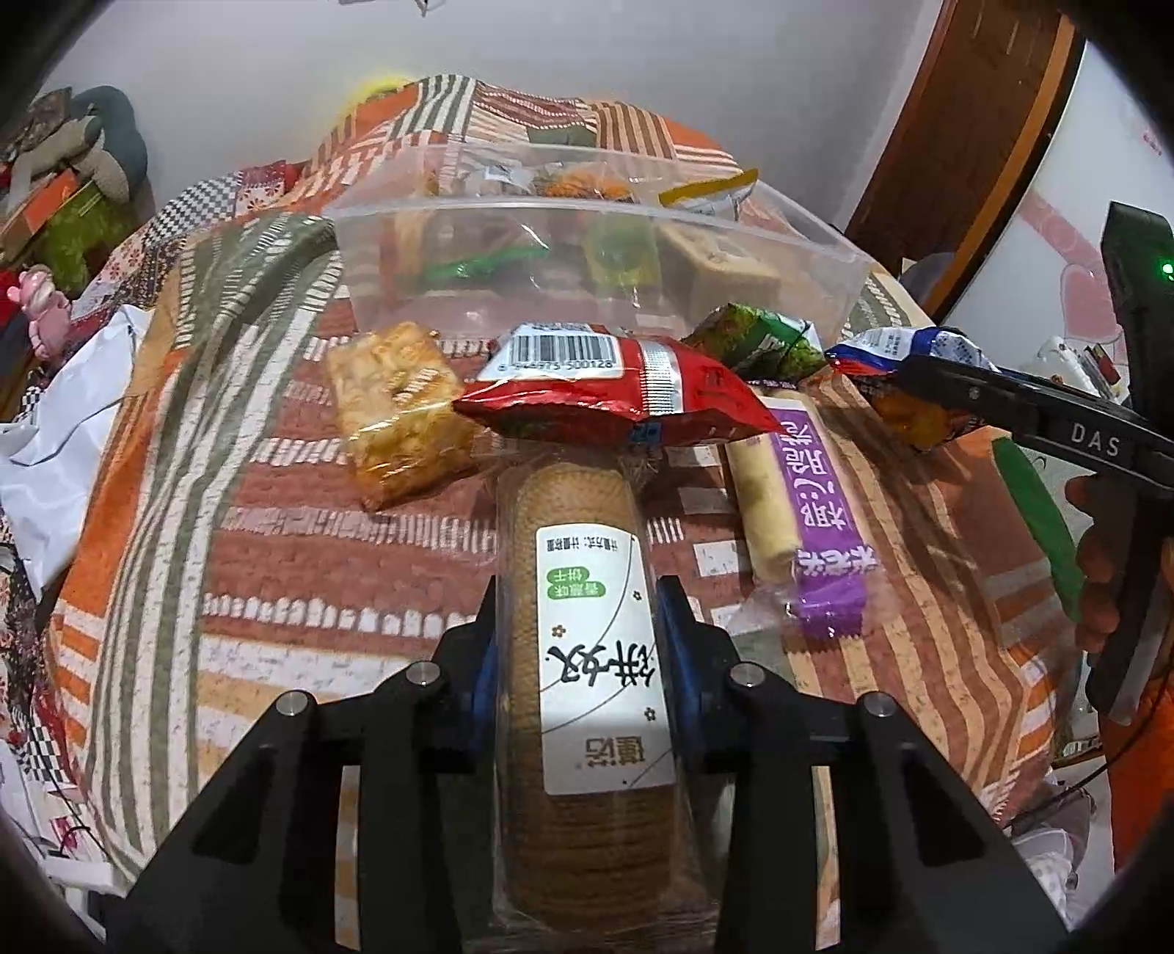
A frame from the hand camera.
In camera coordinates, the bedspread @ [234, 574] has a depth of 12 cm.
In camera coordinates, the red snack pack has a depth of 12 cm.
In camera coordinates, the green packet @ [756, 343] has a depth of 17 cm.
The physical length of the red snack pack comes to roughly 8 cm.
